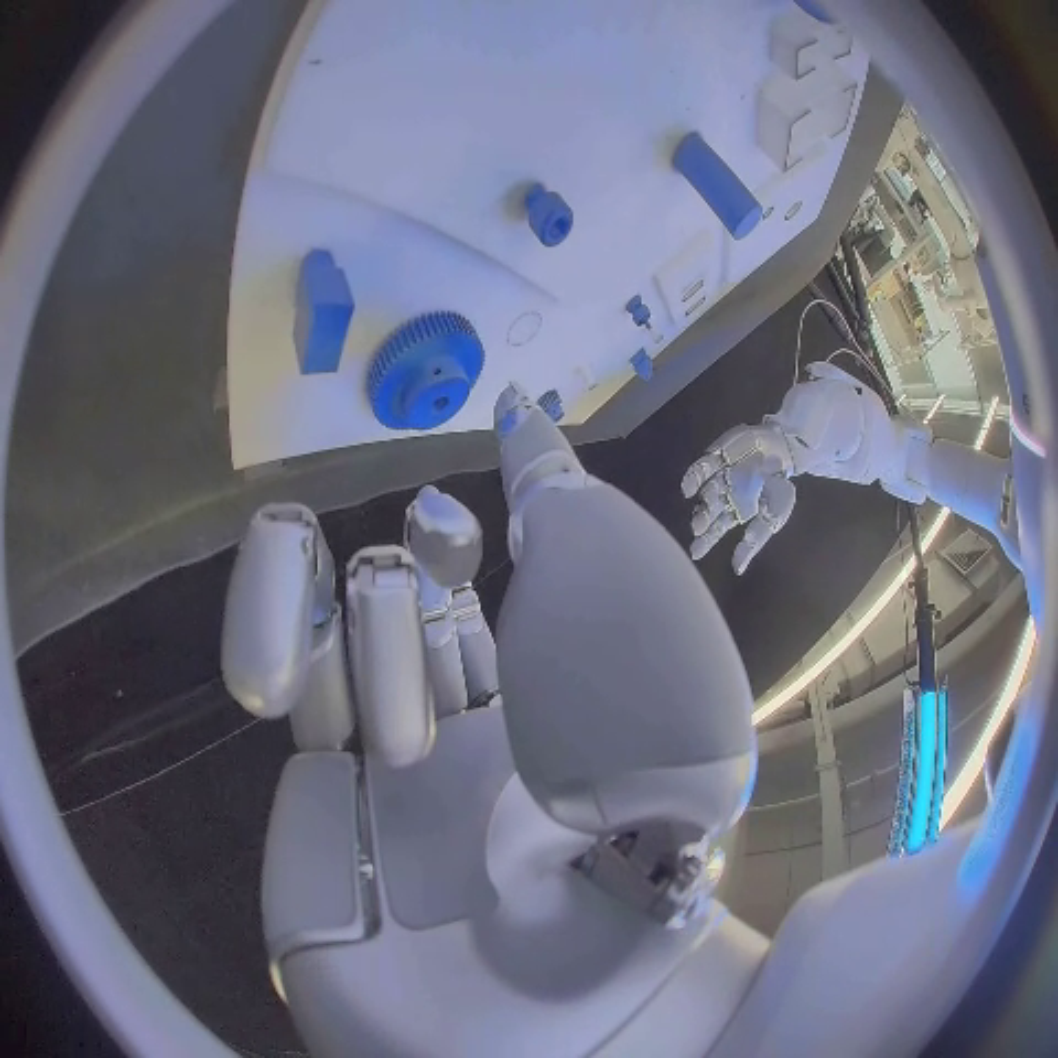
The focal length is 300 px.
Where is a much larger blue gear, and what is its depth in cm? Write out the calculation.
Pixel: (428, 369)
Edges: (379, 418), (471, 326)
Apparent size = √((471 − 379)² + (418 − 326)²) = 130 px
Actual size ≈ 5.7 cm
Depth = focal length × actual size ÷ apparent size = 300 × 5.7 ÷ 130 = 13.2 cm
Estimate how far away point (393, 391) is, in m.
0.124
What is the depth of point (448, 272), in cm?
10.3
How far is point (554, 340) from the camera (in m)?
0.190
